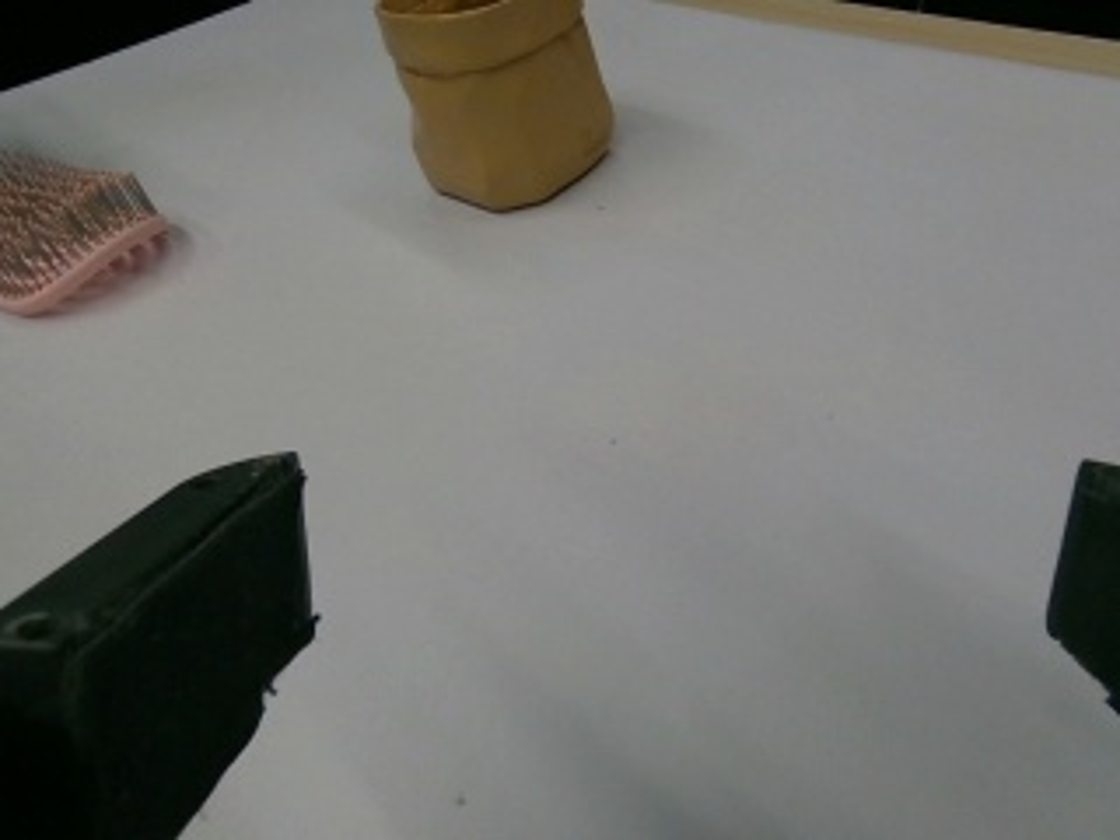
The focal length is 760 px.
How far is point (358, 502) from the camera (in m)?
0.21
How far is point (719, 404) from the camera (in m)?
0.22
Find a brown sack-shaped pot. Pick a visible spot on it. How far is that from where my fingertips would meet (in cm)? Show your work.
Where the fingertips would meet: pixel (661, 464), depth: about 11.2 cm
Brown sack-shaped pot: pixel (495, 61), depth: about 27.0 cm
Forward = object depth - fingertip depth = 27.0 - 11.2 = 15.8 cm
Right of the fingertips: about -4.6 cm
Down from the fingertips: about -13.4 cm
Straight-line distance = sqrt(forward^2 + right^2 + down^2) = sqrt(15.8^2 + (-4.6)^2 + (-13.4)^2) = 21.2 cm
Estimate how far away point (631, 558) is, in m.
0.19
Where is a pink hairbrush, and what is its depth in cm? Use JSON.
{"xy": [26, 229], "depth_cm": 31.7}
